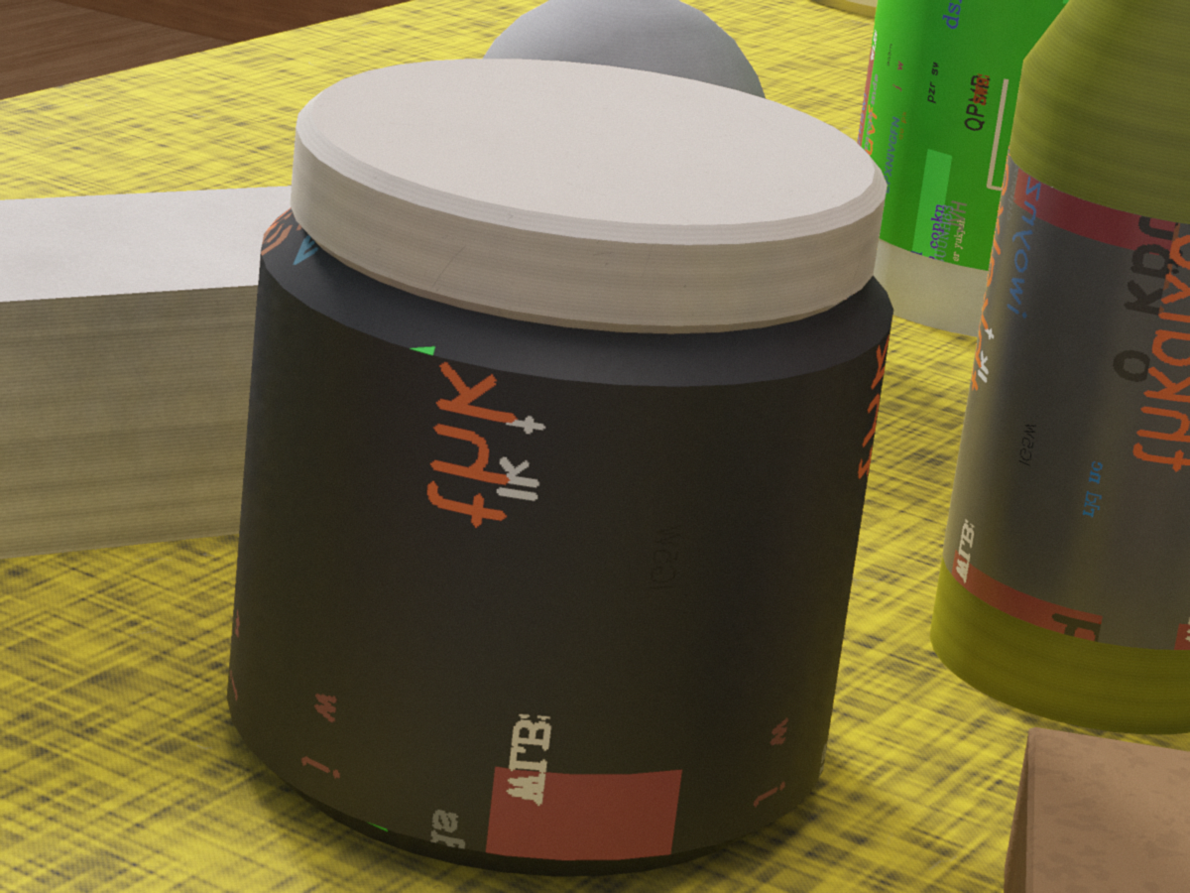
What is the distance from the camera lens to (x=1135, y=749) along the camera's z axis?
0.440 m

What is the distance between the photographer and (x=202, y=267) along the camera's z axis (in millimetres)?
523

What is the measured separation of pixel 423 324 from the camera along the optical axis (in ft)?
1.340

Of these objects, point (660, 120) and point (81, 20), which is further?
point (81, 20)

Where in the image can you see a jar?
(555, 461)

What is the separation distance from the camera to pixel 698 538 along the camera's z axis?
415 millimetres

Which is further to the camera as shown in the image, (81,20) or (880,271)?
(81,20)

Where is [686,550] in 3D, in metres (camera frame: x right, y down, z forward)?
(0.012, 0.014, 0.415)

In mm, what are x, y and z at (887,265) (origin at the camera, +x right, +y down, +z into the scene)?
(63, -39, 682)

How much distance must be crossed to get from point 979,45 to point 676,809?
269 millimetres

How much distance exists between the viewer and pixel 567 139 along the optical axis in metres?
0.434

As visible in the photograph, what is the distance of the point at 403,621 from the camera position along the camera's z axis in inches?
16.53

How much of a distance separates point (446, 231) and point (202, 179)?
0.325 meters

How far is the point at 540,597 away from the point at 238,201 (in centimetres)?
16.7

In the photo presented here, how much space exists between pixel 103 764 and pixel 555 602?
0.080 m

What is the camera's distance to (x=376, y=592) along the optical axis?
42.1 centimetres

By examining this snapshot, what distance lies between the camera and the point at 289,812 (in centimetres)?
44.5

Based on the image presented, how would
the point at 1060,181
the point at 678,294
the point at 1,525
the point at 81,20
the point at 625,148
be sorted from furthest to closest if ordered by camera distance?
1. the point at 81,20
2. the point at 1,525
3. the point at 1060,181
4. the point at 625,148
5. the point at 678,294
